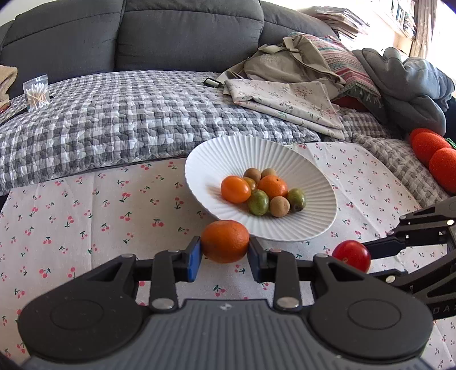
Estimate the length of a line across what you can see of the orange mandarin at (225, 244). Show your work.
Real size ≈ 3.1 cm
Edges: (225, 220), (225, 263)
Size in the image = 263 - 220 = 43 px
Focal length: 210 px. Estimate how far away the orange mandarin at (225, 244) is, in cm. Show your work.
Depth = focal length · real size / size in the image = 210 · 3.1 / 43 = 15.1 cm
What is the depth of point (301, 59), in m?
0.637
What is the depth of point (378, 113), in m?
0.616
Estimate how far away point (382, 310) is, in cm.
4.4
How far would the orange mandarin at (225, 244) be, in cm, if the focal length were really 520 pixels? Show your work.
Depth = focal length · real size / size in the image = 520 · 3.1 / 43 = 37.5 cm
